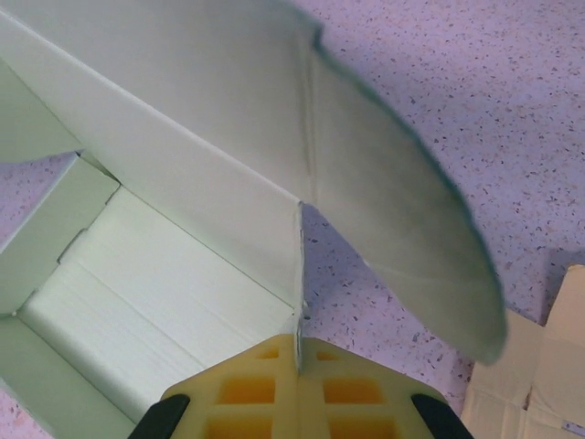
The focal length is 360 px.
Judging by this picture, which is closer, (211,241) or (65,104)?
(65,104)

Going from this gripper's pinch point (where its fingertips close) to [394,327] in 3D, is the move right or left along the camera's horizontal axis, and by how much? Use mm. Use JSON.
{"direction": "right", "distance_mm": 56}

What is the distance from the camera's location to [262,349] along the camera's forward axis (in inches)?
3.23

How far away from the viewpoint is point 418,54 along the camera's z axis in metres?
0.278

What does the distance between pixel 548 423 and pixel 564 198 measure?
135mm

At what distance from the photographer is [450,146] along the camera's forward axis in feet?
0.806

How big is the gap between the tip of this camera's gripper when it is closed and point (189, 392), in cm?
3.6

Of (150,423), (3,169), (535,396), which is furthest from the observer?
(3,169)

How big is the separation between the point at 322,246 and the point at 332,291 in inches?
1.13

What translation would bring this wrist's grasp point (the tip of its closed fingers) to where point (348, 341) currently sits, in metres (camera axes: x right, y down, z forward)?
(0.030, 0.032, 0.109)

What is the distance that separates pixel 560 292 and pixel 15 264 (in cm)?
31.0

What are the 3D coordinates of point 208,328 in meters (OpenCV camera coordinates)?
(-0.048, 0.060, 0.202)

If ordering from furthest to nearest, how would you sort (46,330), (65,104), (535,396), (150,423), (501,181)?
(501,181)
(46,330)
(535,396)
(65,104)
(150,423)

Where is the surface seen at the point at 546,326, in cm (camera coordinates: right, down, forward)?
(13.9, 5.7, 19.6)

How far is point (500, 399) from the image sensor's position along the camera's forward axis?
0.182m

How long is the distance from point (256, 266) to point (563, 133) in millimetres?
232

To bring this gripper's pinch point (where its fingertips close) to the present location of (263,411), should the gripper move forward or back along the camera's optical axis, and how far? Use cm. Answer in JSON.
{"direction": "back", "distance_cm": 3.4}

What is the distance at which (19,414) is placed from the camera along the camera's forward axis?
0.196 m

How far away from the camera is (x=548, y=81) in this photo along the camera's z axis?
0.262m

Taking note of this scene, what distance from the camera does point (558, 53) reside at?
27.1 centimetres

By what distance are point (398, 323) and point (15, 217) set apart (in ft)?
0.857

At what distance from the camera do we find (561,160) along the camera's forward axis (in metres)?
0.238

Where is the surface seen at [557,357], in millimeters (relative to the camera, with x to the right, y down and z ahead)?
(142, 72, 191)

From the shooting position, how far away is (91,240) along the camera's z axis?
225 mm

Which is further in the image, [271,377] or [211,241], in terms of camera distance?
[211,241]

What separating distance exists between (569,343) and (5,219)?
35.7 centimetres

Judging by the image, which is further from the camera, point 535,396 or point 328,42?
point 328,42
